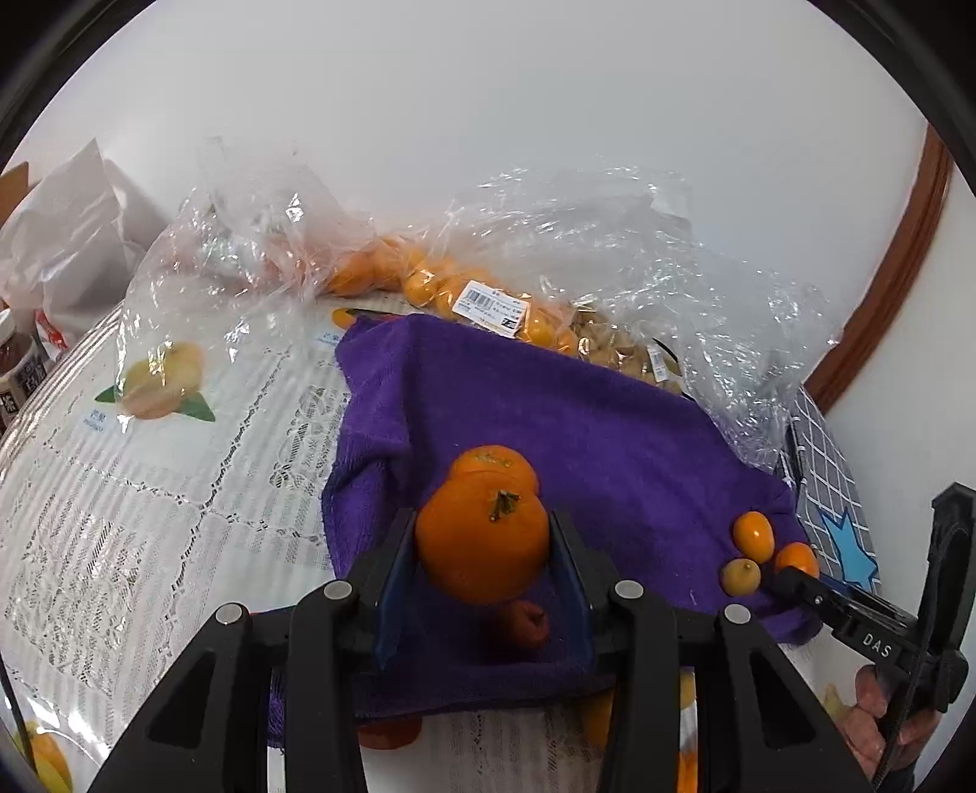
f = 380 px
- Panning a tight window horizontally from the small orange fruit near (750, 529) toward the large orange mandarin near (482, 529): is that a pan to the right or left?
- Left
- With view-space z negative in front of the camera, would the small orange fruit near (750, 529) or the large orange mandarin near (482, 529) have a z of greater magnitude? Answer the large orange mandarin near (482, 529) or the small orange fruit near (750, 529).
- The small orange fruit
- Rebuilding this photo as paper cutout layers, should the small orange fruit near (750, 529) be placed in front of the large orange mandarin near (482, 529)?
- No
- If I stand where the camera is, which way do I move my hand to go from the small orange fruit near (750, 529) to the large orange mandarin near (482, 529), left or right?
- Left
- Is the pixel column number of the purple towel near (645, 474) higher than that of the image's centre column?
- Yes
